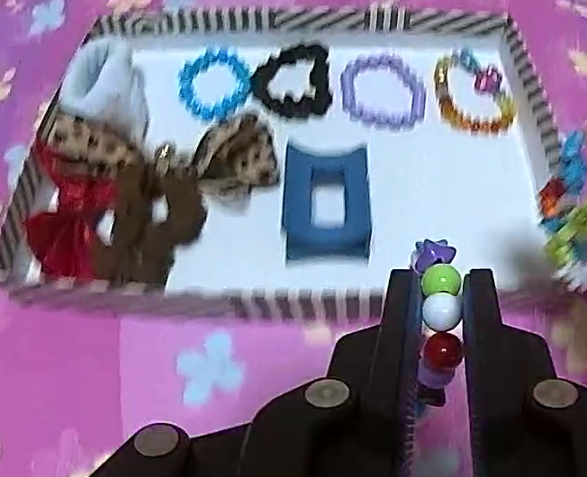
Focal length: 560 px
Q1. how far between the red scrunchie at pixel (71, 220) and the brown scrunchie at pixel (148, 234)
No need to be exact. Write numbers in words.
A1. Five centimetres.

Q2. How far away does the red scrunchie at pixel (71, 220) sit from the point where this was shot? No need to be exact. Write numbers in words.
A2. Thirty-one centimetres.

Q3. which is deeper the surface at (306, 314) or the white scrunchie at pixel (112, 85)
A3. The white scrunchie at pixel (112, 85).

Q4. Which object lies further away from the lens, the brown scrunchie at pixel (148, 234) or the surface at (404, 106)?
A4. The surface at (404, 106).

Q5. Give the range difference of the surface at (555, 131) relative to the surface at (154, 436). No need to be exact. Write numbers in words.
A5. Twenty-two centimetres.

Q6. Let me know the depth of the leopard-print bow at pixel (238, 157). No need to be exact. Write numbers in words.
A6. Thirty-three centimetres.

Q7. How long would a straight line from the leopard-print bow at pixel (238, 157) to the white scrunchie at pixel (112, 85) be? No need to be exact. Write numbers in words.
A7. Ten centimetres.

